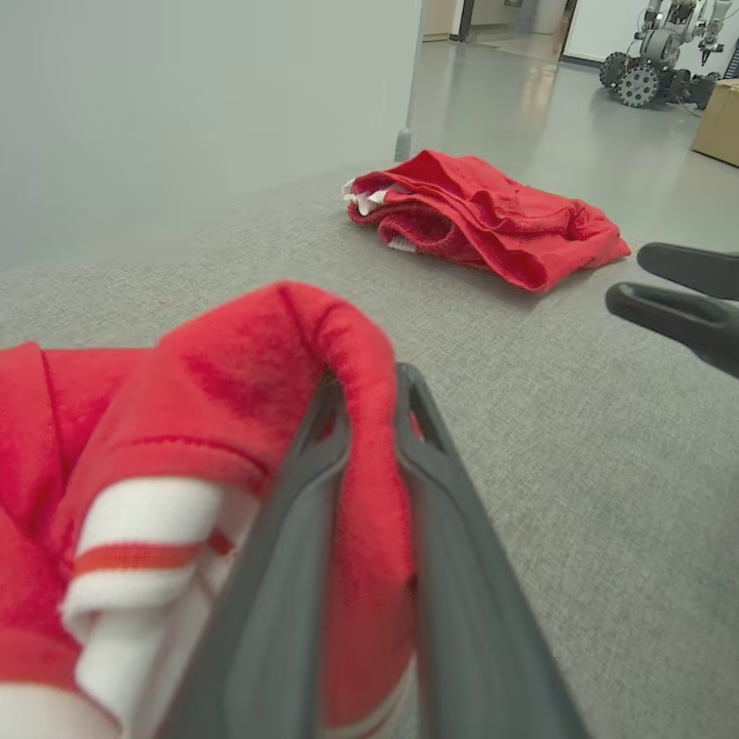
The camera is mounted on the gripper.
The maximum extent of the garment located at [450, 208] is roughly 19.7 centimetres.
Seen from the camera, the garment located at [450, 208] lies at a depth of 30.3 centimetres.
